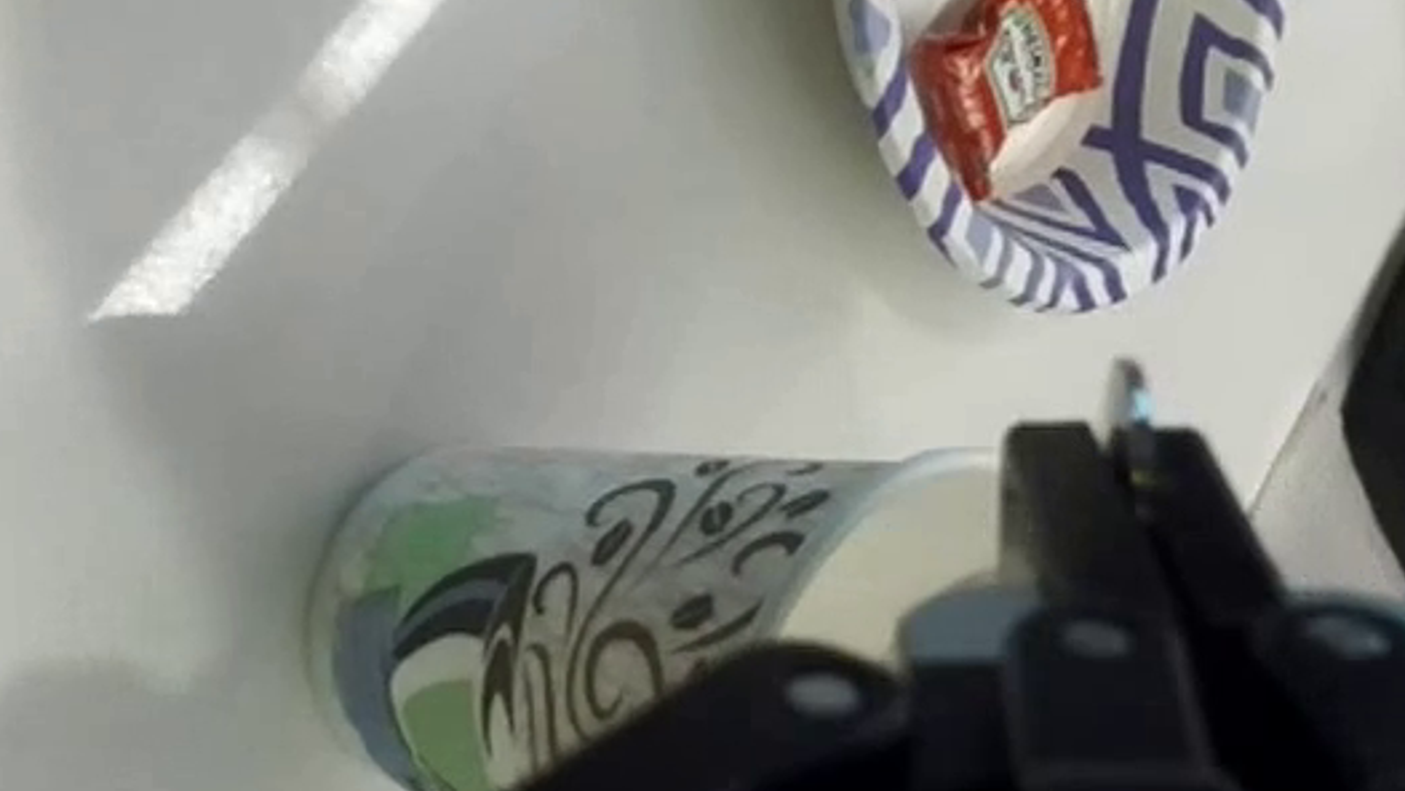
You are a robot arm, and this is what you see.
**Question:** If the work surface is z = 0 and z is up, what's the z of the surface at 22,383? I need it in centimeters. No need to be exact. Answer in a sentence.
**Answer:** Its height is 0 centimeters.

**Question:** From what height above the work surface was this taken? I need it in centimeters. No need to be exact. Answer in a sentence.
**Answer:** The camera is at 28 centimeters.

